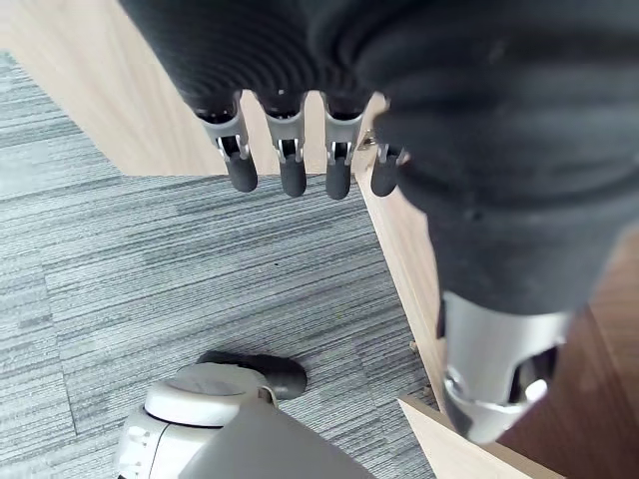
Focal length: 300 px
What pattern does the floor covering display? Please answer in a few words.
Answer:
Streaky grey stripes
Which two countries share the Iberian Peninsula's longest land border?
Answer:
Spain and Portugal share the longest land border on the Iberian Peninsula.
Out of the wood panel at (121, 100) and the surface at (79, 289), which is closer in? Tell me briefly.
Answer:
The wood panel at (121, 100) is closest.
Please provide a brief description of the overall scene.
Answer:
A robotic hand with black and silver fingers extends from the top of the view above a grey carpeted floor. Pale wooden panels or surfaces appear at the upper left and along the right side. A white and grey object with a black part is visible near the bottom.
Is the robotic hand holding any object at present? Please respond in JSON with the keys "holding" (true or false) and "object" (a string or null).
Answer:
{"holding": false, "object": null}
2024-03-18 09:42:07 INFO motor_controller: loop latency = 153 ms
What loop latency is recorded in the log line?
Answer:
The recorded loop latency is 153 ms.
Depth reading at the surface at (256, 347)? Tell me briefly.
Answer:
Somewhere near 0.539 meters.
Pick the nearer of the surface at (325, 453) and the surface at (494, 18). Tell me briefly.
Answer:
The surface at (494, 18) is closer to the camera.
